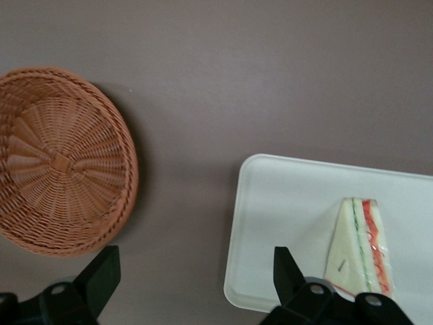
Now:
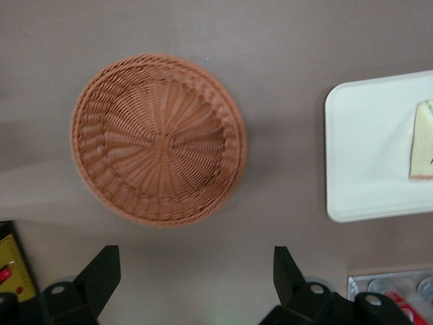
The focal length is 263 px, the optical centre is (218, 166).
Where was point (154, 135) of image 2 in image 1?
[56, 151]
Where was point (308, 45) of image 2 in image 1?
[234, 103]
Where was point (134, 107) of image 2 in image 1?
[43, 118]
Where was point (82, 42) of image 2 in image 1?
[13, 42]
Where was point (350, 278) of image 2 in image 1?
out of view
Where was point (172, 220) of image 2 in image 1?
[46, 247]
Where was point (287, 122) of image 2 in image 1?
[199, 178]
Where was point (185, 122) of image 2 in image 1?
[90, 148]
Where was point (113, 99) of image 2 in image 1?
[26, 104]
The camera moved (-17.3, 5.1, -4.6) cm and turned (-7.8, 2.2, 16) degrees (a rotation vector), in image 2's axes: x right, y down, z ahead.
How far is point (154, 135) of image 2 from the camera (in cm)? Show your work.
Match in image 1: (56, 151)
Lens distortion: small
Corrected for the turn = (56, 151) rotated by (7.8, -2.2, -16) degrees = (38, 163)
Parallax in x = 38 - 154 = -116 px
Pixels from centre = 38 - 218 = -180 px
Depth = (focal length * move right - pixels from centre * move ahead) / parallax = (263 * (-17.3) - (-180) * (-4.6)) / (-116) = (-4549.9 - 828) / (-116) = -5377.9 / (-116) = 46.4 cm
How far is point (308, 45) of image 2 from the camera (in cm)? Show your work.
Match in image 1: (234, 103)
Lens distortion: small
Corrected for the turn = (234, 103) rotated by (7.8, -2.2, -16) degrees = (201, 63)
Parallax in x = 201 - 308 = -107 px
Pixels from centre = 201 - 218 = -17 px
Depth = (focal length * move right - pixels from centre * move ahead) / parallax = (263 * (-17.3) - (-17) * (-4.6)) / (-107) = (-4549.9 - 78.2) / (-107) = -4628.1 / (-107) = 43.3 cm
